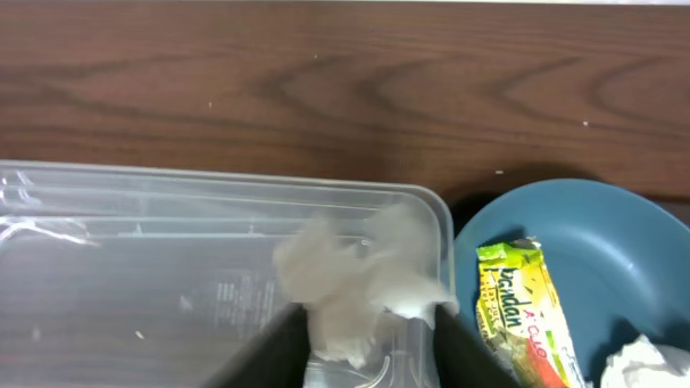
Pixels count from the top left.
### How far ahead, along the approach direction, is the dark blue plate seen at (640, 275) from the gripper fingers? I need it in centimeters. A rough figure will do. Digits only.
14

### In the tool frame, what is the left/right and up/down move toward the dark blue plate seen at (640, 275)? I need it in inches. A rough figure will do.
8 to the right and 4 down

